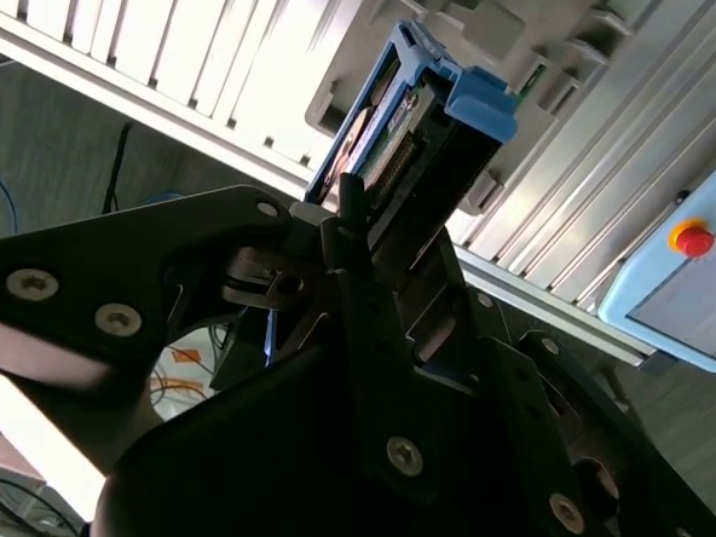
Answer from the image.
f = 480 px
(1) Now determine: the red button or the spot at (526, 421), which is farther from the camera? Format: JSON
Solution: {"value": "red button"}
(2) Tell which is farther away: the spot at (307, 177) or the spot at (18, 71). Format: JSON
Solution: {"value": "spot at (18, 71)"}
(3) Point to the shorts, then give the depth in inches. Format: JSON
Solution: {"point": null, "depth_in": null}
